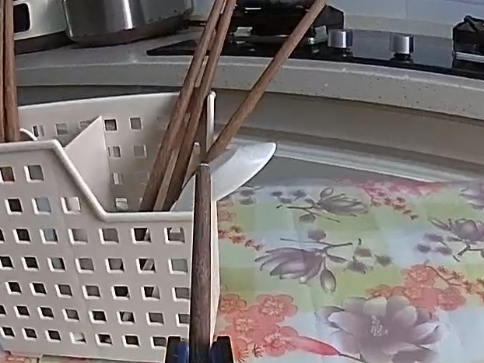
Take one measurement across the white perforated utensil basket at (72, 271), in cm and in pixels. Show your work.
Physical size ≈ 16.2 cm
Edge pixels: (50, 102), (80, 356)
Size in the image = √((80 − 50)² + (356 − 102)²) = 256 px
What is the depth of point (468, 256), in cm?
36.2
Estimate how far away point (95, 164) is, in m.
0.283
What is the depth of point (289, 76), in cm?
64.0
